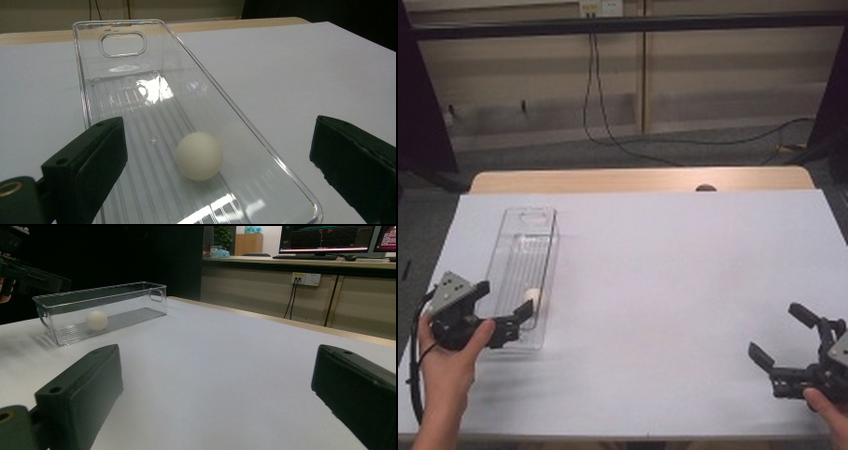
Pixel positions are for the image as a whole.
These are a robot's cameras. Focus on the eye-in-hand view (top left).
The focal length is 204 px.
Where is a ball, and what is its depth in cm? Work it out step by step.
Location: (199, 155)
Opposite edges: (199, 132), (199, 180)
Size in the image = 180 - 132 = 48 px
Actual size ≈ 3.9 cm
Distance = focal length × actual size / size in the image = 204 × 3.9 / 48 = 16.6 cm
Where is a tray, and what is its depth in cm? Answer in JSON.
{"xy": [117, 70], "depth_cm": 28.7}
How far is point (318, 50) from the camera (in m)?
0.437
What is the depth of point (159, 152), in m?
0.199
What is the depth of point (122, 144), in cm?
8.4
